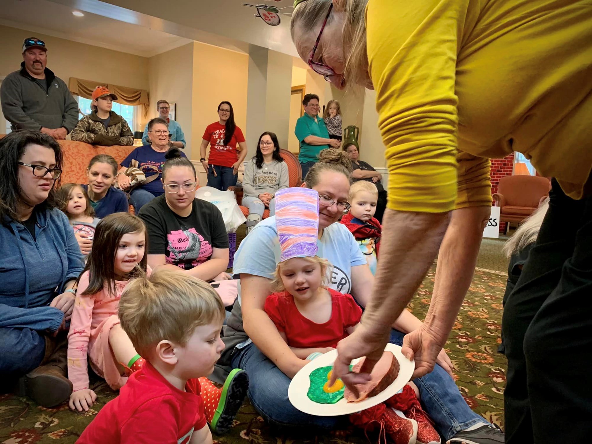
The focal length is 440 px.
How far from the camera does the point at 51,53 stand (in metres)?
9.94

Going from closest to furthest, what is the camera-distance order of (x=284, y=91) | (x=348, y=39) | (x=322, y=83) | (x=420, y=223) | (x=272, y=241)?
(x=420, y=223), (x=348, y=39), (x=272, y=241), (x=284, y=91), (x=322, y=83)

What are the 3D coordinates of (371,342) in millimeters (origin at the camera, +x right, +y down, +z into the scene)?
(122, 194, 709)

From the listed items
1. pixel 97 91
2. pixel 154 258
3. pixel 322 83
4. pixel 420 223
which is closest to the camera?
pixel 420 223

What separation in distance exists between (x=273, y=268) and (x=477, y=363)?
1254 mm

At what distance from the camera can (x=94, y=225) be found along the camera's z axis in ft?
8.82

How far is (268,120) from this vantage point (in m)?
6.83

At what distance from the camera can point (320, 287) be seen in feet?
5.40

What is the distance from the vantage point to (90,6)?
18.3ft

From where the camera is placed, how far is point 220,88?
9.75 meters

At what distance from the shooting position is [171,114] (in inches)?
392

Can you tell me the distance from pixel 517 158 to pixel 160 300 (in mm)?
9196

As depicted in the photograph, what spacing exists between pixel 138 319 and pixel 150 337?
54 mm

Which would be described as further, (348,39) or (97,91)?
(97,91)

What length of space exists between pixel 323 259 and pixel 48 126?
13.6 ft

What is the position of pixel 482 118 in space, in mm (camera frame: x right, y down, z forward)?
(263, -147, 625)

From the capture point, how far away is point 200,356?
109cm

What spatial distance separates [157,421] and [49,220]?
4.22 feet

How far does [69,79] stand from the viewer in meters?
10.2

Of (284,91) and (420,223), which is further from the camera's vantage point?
(284,91)

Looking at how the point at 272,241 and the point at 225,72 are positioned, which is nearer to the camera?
the point at 272,241

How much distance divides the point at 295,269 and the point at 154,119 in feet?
11.0

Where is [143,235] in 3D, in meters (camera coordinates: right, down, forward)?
(-0.66, 0.06, 1.89)
